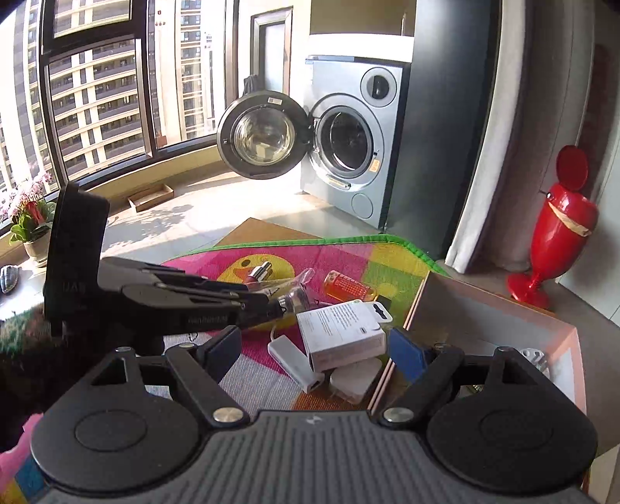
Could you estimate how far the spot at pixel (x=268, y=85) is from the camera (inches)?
65.6
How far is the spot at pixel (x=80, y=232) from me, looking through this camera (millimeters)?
108
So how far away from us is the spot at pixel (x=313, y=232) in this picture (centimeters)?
146.9
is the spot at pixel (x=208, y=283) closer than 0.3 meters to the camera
Yes
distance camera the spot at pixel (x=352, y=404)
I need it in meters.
0.237
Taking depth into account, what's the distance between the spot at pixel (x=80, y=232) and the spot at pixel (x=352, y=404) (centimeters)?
24.5
